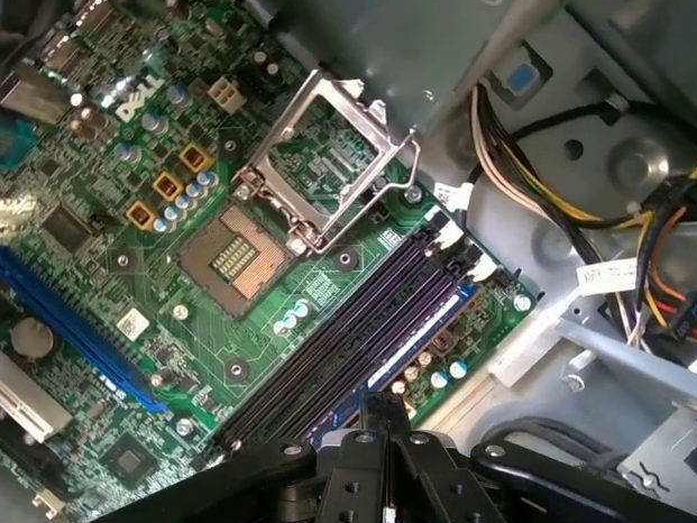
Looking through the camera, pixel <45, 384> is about 217 mm away.
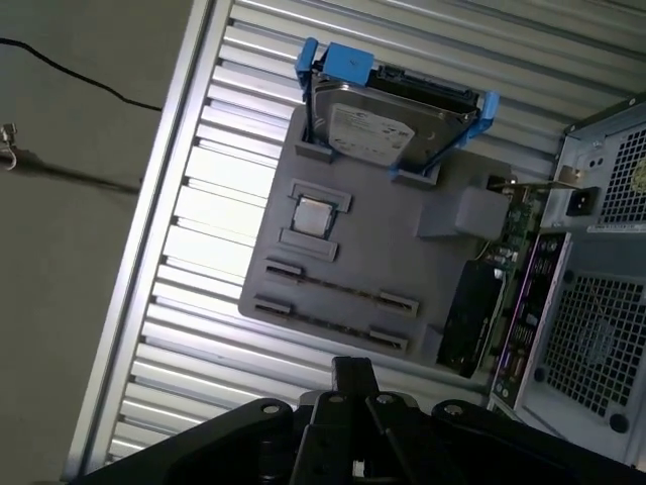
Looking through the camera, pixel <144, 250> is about 385 mm away.
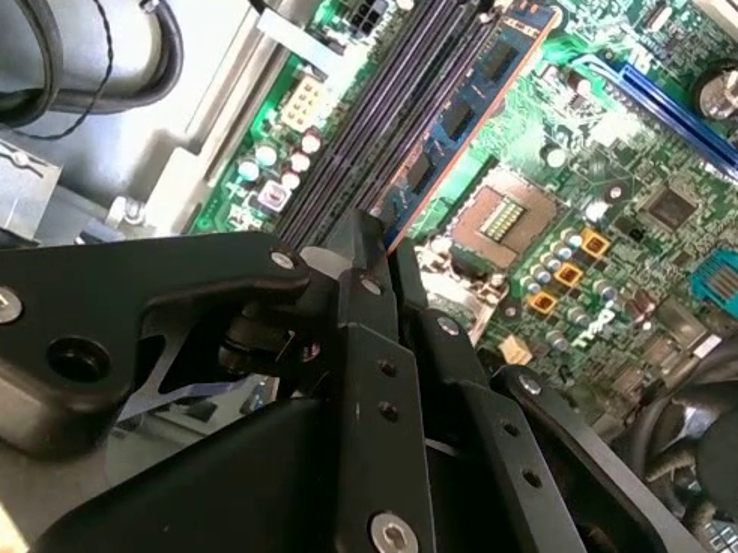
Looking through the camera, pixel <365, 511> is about 64 mm away.
